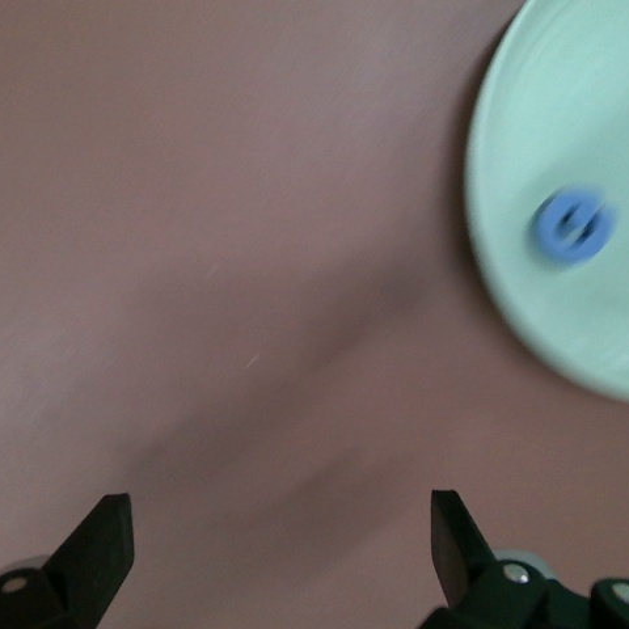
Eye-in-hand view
The green plate at pixel [607, 92]: still ahead of the fingertips after they advance 3 centimeters in the direction they face? -> yes
how much up/down does the arm need to go, in the gripper frame, to face the green plate at pixel [607, 92] straight on
Answer in cm. Answer in a sentence. -> In the tool frame, the up-or-down offset from the tool line to the green plate at pixel [607, 92] is 15 centimeters up.
What's the lateral misalignment of the green plate at pixel [607, 92] relative to the jaws (cm)? Answer in a sentence. -> The left-right offset of the green plate at pixel [607, 92] with respect to the end effector is 13 centimeters to the right.
